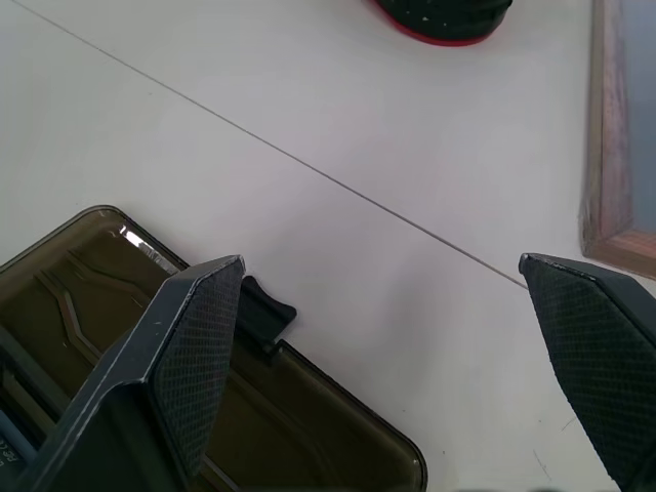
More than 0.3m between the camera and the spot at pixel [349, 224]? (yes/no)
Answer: no
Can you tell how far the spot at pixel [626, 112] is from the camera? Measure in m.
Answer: 0.278
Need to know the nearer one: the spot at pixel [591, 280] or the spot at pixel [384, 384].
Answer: spot at pixel [591, 280]
